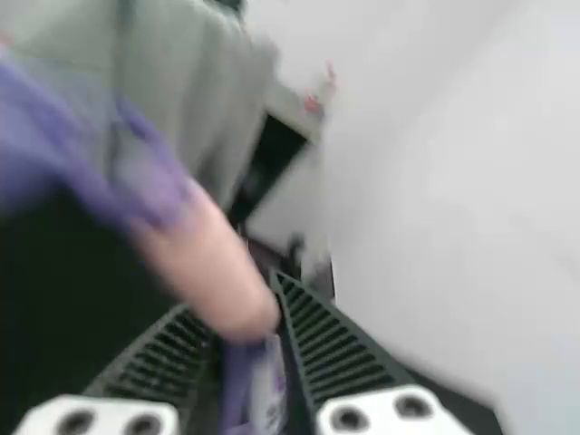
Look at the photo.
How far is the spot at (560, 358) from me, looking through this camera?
About 58.0 cm.
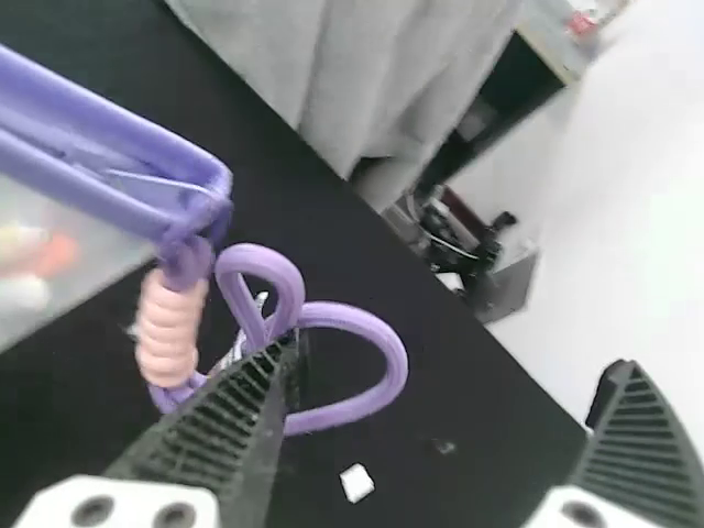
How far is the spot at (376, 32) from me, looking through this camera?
About 54.9 cm.
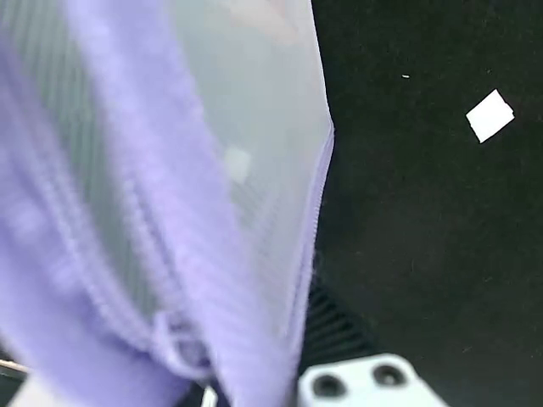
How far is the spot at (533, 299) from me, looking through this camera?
About 27.1 cm.
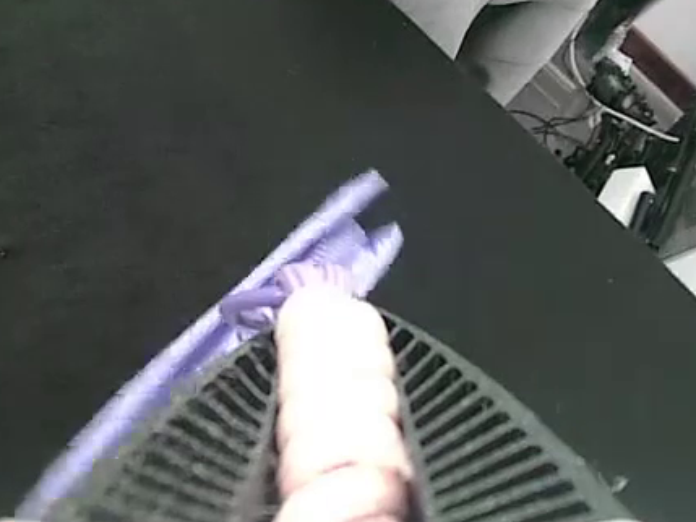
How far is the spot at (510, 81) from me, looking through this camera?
About 86.7 cm.
